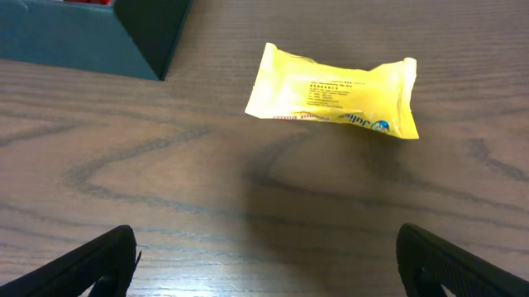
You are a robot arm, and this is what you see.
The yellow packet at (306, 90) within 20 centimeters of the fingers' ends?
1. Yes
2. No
1
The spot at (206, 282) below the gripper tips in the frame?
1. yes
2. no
1
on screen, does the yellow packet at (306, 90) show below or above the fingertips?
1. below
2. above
2
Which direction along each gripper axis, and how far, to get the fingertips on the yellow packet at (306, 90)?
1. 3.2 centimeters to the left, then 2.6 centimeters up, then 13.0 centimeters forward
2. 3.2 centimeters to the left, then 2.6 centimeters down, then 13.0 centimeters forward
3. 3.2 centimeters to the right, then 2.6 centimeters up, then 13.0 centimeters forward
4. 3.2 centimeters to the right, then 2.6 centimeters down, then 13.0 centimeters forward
3
